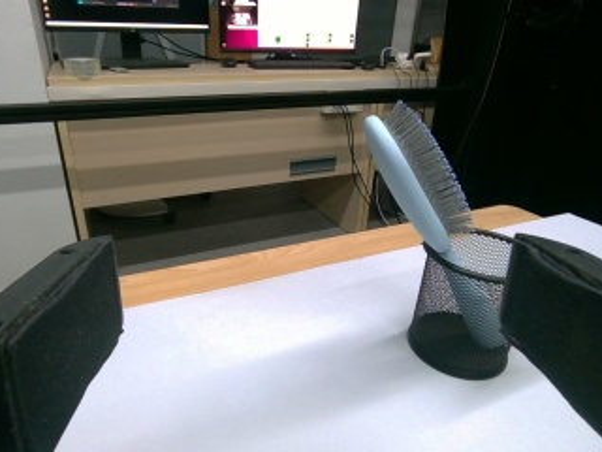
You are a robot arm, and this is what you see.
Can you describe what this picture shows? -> A light blue hairbrush stands in a black mesh holder on a white-topped table between two dark gripper fingers, with a desk and monitors in the background.
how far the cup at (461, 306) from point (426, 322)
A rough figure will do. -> 4cm.
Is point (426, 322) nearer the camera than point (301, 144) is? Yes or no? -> Yes.
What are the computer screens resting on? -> The wooden desk at the back
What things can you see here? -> A hairbrush, a mesh holder, a table with a white surface, a desk, two monitors, some cables and two dark gripper fingers.
